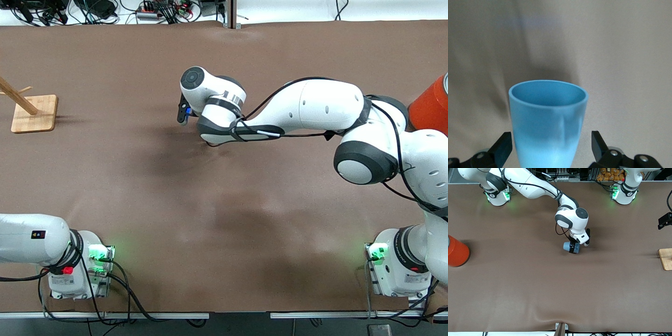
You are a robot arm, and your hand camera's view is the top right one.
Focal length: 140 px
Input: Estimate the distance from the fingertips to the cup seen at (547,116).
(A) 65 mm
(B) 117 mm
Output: A
